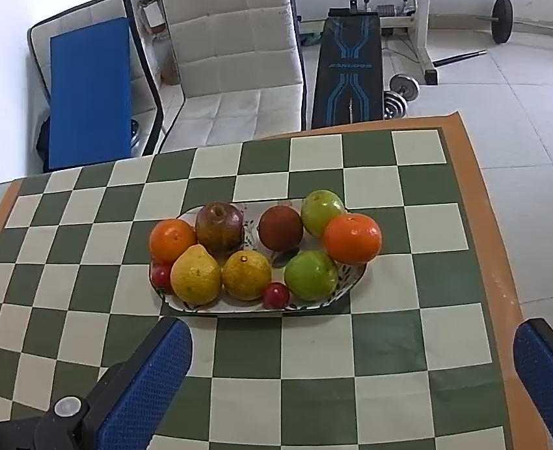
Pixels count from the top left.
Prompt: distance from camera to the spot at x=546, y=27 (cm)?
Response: 186.4 cm

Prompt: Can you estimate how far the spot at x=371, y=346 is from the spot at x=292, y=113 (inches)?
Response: 33.3 in

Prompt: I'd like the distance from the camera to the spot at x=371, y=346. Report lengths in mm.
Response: 423 mm

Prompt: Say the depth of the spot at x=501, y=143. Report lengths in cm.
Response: 148.9 cm

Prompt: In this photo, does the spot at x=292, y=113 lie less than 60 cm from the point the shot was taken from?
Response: No

